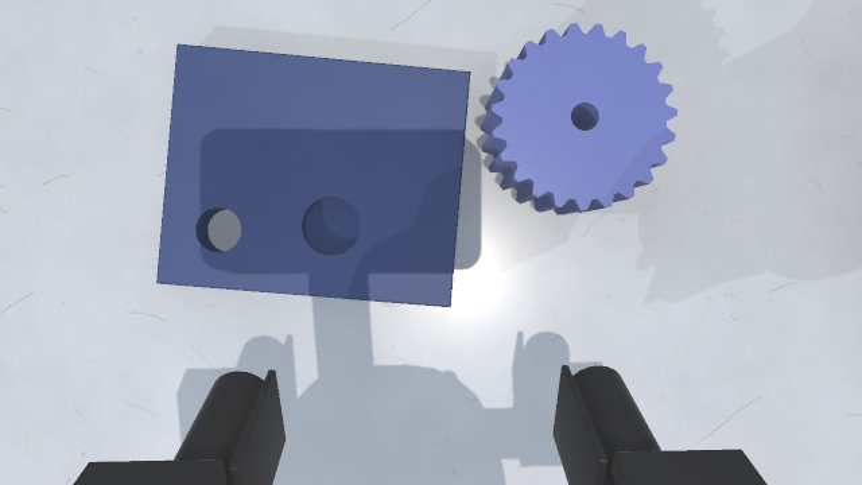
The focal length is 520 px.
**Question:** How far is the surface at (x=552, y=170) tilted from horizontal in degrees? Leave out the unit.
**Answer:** 0

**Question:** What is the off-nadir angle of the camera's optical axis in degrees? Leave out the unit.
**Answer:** 2

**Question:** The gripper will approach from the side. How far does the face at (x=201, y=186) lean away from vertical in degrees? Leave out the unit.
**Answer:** 90

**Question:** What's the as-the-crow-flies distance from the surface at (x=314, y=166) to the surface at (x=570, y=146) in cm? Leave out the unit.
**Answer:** 7

